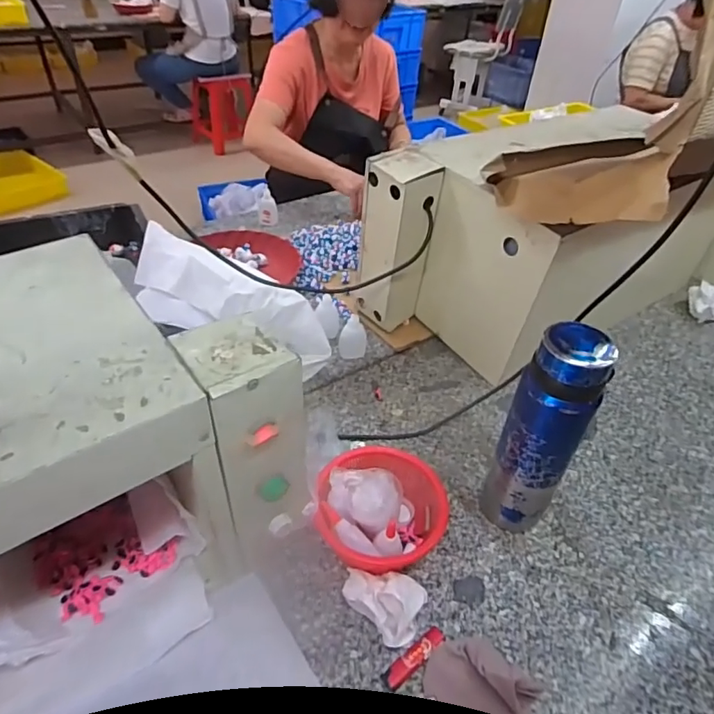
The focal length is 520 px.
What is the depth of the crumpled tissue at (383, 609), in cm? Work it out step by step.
Edges: (342, 595), (427, 595)
True span: about 8.8 cm
Span in pixels = 427 - 342 = 85 px
Depth = focal length * true span / span in pixels = 520 * 8.8 / 85 = 53.8 cm
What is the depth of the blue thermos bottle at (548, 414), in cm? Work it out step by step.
Edges: (591, 326), (492, 523)
True span: about 24.3 cm
Span in pixels = sqrt((591 - 492)^2 + (523 - 326)^2) = 220 px
Depth = focal length * true span / span in pixels = 520 * 24.3 / 220 = 57.4 cm
